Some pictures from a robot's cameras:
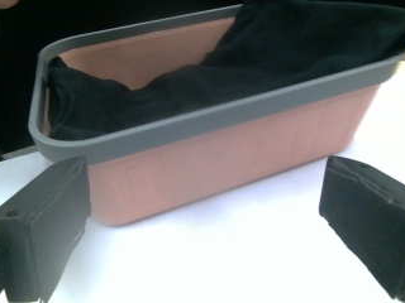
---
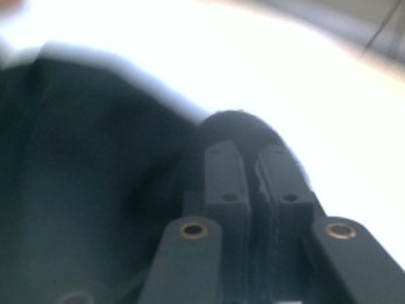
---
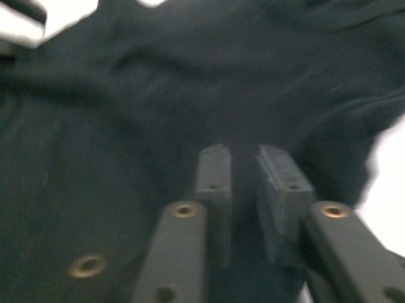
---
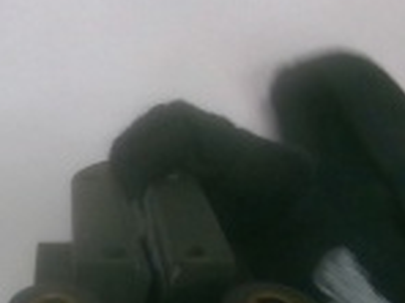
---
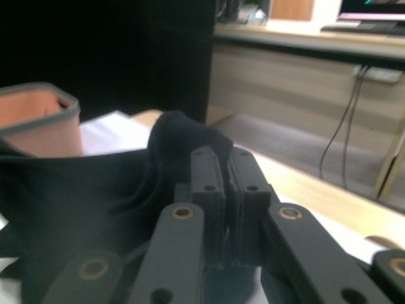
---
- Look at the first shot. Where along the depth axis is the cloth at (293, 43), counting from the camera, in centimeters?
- Approx. 27.5 centimeters
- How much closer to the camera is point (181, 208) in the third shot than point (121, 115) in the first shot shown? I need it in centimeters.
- 17.7 centimeters
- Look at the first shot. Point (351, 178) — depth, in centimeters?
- Approx. 8.4 centimeters
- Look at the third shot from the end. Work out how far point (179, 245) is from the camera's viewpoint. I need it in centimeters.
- Approx. 5.9 centimeters
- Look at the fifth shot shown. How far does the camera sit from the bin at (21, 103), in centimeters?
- Approx. 51.2 centimeters
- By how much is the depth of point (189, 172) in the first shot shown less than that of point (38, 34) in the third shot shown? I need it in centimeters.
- 8.6 centimeters
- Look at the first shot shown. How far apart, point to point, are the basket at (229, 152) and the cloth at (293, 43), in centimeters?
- Approx. 15.1 centimeters
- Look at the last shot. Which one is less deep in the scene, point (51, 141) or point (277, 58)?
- Point (51, 141)
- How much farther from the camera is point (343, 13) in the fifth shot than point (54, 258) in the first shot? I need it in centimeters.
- 141.2 centimeters
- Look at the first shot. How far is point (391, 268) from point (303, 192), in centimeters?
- Approx. 16.3 centimeters
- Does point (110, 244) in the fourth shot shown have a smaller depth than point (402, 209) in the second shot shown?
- Yep
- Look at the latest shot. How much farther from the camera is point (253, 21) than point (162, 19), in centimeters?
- Approx. 24.9 centimeters
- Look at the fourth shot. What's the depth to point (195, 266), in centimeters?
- Approx. 7.8 centimeters
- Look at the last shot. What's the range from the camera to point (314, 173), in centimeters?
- Approx. 159.8 centimeters
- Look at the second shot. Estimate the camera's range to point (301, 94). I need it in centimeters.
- Approx. 32.6 centimeters
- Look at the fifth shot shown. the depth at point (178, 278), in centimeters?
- Approx. 4.9 centimeters
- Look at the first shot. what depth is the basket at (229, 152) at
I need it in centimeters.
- Approx. 19.3 centimeters
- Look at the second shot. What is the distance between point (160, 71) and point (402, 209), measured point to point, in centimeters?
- Approx. 23.2 centimeters
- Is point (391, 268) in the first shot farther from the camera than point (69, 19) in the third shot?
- Nope
